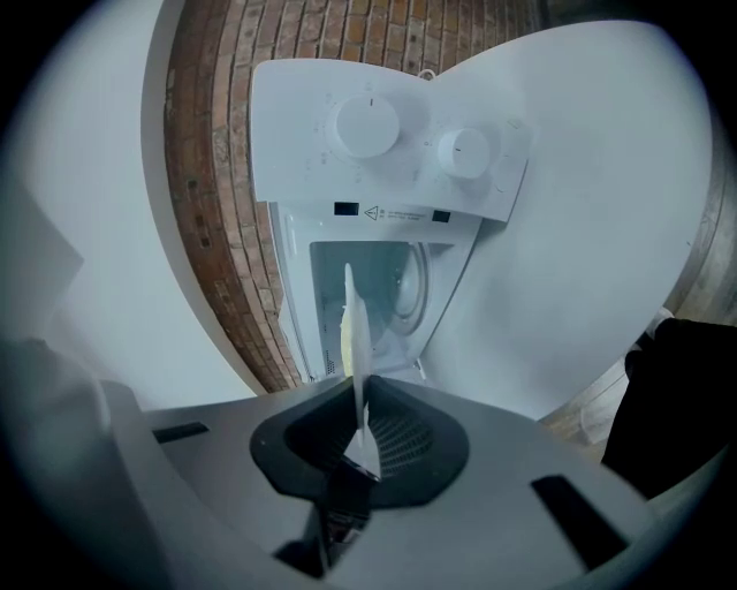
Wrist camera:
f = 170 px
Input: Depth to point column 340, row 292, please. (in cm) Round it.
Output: 53 centimeters.
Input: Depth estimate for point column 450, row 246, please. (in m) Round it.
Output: 0.21 meters.
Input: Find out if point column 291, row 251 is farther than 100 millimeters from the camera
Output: Yep.
